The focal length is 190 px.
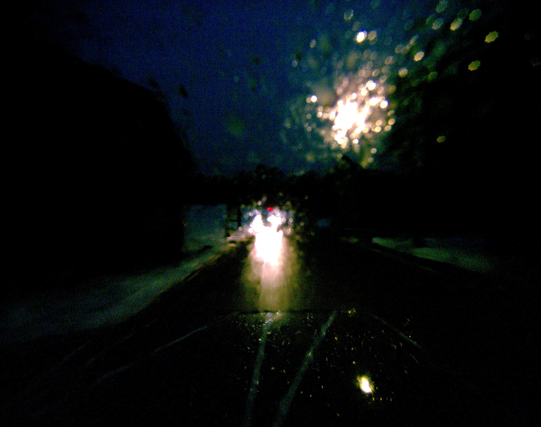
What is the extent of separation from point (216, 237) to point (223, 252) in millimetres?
5209

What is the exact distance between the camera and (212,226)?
61.2ft

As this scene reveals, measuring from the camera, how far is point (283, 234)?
13942 mm

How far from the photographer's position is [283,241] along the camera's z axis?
10715mm

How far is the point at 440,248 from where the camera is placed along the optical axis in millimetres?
8994

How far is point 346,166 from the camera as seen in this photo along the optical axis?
26.0 meters

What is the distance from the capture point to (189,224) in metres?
17.5

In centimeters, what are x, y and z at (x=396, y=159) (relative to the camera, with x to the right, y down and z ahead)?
(493, -219, 747)

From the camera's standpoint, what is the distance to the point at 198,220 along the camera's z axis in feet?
69.8

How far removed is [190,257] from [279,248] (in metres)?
3.90

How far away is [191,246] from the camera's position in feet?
32.5

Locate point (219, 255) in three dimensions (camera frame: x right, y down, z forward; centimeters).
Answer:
(-212, 162, 774)

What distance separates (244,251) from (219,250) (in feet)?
3.76

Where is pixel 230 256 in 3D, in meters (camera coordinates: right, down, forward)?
(-1.69, 1.67, 7.83)

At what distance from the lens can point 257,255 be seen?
7.83m

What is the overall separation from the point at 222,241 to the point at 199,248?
1.58 meters

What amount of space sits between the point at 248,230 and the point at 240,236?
3943mm

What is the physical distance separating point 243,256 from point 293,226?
1389 centimetres
